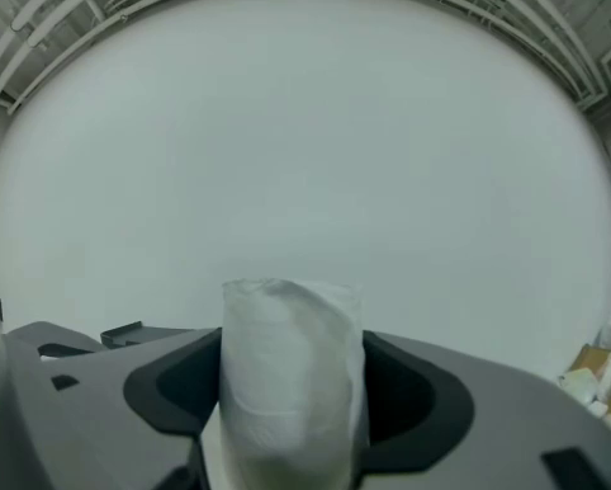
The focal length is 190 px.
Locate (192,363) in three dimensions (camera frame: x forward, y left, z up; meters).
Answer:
(0.068, 0.049, -0.053)

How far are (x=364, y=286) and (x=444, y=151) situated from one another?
29.1 centimetres

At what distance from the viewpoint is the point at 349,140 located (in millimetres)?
284

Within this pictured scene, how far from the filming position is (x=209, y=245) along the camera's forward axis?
0.259 meters

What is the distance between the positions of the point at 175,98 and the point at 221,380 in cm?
48.6

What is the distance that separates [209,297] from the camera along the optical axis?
252 mm

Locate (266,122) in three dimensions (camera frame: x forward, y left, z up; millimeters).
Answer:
(283, 63, 206)

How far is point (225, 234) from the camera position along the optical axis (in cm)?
26.1

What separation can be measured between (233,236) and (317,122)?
0.757 feet

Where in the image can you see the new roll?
[292, 414]

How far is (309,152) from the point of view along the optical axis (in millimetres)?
279

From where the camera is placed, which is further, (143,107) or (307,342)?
(143,107)

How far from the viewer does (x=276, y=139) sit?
279 mm

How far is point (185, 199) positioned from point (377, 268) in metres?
0.308

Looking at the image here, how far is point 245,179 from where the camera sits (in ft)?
0.887

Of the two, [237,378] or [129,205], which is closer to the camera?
[237,378]

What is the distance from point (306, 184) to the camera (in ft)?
0.896
